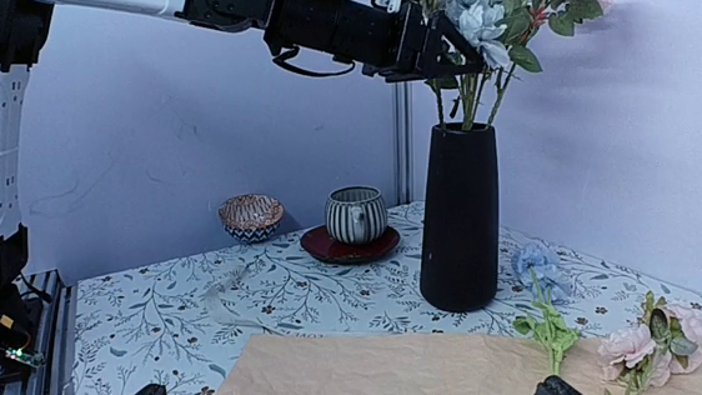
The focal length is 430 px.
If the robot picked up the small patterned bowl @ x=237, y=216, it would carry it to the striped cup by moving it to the right in the frame.
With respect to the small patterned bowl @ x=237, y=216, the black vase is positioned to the right in the frame.
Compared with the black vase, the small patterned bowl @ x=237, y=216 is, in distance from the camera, farther.
